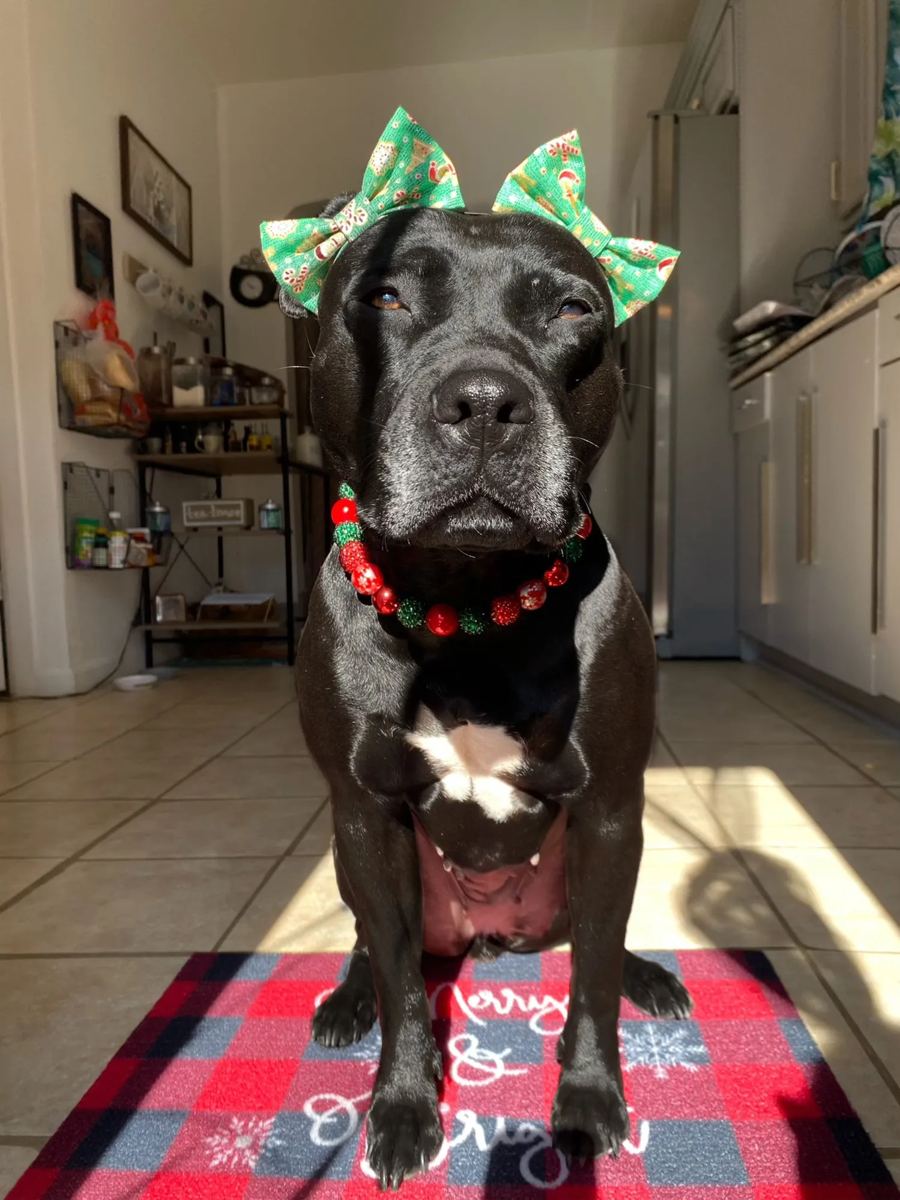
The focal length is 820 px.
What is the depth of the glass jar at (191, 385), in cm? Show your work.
Opposite edges: (189, 357), (189, 408)
Actual size: about 25.8 cm
Size in pixels = 408 - 357 = 51 px
Depth = focal length * actual size / size in pixels = 820 * 25.8 / 51 = 414.8 cm
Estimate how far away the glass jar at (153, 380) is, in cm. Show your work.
Opposite edges: (155, 345), (155, 410)
Actual size: about 31.7 cm
Size in pixels = 410 - 345 = 65 px
Depth = focal length * actual size / size in pixels = 820 * 31.7 / 65 = 399.9 cm
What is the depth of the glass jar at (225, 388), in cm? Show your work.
Opposite edges: (224, 365), (223, 406)
Actual size: about 21.1 cm
Size in pixels = sqrt((224 - 223)^2 + (406 - 365)^2) = 41 px
Depth = focal length * actual size / size in pixels = 820 * 21.1 / 41 = 422.0 cm
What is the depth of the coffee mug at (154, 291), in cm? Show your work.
Opposite edges: (139, 274), (166, 303)
Actual size: about 20.0 cm
Size in pixels = sqrt((166 - 139)^2 + (303 - 274)^2) = 40 px
Depth = focal length * actual size / size in pixels = 820 * 20.0 / 40 = 410.0 cm
